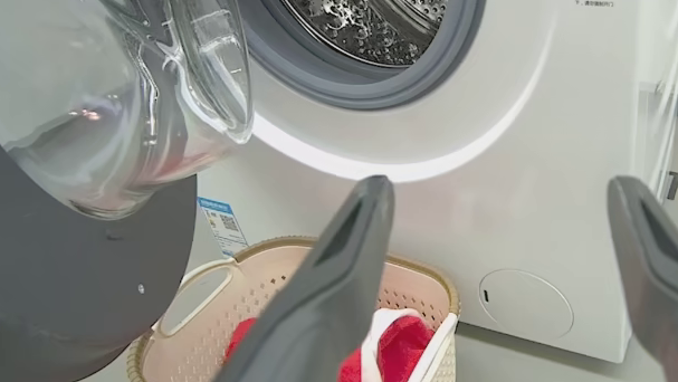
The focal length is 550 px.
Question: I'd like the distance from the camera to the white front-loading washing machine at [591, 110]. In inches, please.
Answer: 15.3 in

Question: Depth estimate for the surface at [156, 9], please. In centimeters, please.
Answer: 35.9 cm

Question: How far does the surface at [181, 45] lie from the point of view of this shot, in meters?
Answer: 0.371 m

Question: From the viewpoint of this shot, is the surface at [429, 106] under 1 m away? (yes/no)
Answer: Yes

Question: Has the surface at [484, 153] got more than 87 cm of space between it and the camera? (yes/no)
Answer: No

